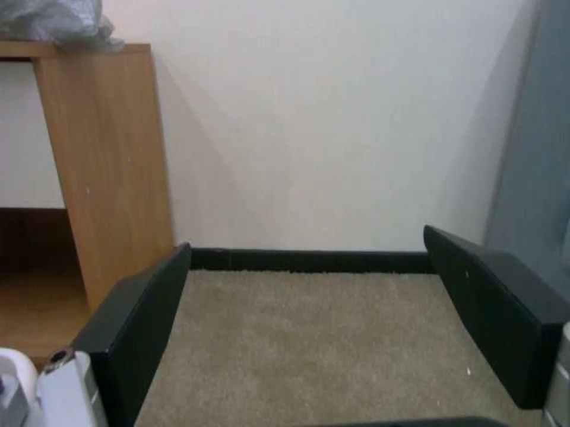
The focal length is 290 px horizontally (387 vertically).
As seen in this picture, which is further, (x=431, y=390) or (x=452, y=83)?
(x=452, y=83)

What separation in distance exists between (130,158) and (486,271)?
600mm

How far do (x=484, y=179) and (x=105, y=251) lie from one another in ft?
2.810

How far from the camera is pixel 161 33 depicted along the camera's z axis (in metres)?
0.648

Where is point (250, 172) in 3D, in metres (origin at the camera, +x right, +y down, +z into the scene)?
(-0.089, -0.082, 0.744)

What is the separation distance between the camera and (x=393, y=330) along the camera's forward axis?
678mm

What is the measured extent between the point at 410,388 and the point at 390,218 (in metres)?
0.328

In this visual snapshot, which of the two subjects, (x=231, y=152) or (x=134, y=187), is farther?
(x=231, y=152)

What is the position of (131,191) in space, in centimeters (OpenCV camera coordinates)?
(-30.0, -3.4, 56.0)

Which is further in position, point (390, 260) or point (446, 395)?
point (390, 260)

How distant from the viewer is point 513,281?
0.080 meters

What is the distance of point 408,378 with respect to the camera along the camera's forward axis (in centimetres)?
58.2

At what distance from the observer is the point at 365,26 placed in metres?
0.636

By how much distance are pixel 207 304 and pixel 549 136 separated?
785mm

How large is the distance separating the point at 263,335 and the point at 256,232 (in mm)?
221

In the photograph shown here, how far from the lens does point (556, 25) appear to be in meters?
0.551

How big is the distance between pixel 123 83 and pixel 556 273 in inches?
33.67

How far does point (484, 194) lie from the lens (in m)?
0.745

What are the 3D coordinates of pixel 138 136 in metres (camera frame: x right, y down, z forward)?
(-0.301, -0.122, 0.586)

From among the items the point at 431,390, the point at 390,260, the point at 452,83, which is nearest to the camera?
the point at 431,390

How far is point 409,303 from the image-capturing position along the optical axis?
743 mm

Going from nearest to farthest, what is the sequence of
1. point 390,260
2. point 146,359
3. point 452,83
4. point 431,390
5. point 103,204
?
point 146,359 → point 103,204 → point 431,390 → point 452,83 → point 390,260

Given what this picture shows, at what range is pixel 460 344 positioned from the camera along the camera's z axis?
64.6cm
